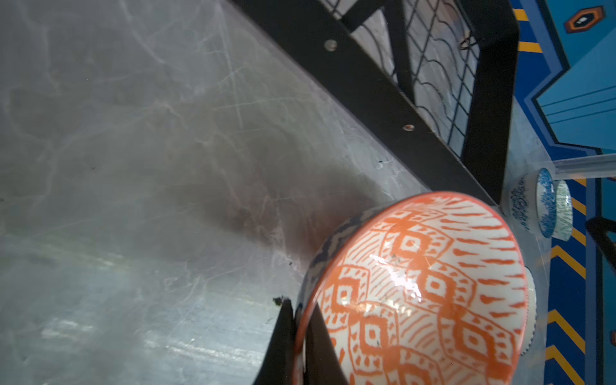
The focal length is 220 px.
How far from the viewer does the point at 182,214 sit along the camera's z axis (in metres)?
0.15

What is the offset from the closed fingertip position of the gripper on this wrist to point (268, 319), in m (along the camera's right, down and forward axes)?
(-0.026, 0.052, 0.088)

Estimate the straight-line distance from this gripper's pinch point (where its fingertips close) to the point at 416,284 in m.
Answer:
0.09

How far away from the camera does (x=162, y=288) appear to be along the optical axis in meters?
0.15

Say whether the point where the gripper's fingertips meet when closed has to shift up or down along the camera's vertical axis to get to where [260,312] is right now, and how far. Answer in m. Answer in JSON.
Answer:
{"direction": "down", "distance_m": 0.045}

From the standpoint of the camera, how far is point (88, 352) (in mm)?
127

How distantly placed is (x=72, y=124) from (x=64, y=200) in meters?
0.04

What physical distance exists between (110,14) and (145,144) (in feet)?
0.26

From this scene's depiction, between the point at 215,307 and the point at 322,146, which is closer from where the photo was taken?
the point at 215,307

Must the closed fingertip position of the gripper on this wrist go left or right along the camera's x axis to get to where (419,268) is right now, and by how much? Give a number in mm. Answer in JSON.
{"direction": "right", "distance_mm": 77}

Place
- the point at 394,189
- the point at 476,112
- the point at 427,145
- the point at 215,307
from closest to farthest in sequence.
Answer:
the point at 215,307, the point at 427,145, the point at 394,189, the point at 476,112

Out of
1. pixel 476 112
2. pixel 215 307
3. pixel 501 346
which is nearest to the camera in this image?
pixel 501 346

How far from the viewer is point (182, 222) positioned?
154mm

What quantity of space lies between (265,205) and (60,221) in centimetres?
12.4

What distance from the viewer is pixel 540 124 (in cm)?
58.3

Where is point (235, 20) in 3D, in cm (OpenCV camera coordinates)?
(-5.4, -13.1, 18.0)

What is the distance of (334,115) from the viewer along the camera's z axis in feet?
0.74

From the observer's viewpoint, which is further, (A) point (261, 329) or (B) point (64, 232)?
(A) point (261, 329)

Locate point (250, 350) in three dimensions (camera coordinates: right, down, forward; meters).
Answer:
(-0.040, 0.122, 0.174)

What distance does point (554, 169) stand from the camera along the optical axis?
0.63m

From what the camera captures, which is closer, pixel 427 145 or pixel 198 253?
pixel 198 253

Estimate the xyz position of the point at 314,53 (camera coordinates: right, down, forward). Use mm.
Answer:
(11, -97, 165)

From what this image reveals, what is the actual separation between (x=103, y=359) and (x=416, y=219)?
0.20 m

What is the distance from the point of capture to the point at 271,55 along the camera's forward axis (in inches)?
7.67

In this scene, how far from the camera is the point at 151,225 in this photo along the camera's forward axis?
0.14 meters

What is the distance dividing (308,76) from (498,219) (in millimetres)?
183

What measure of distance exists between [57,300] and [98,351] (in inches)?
1.47
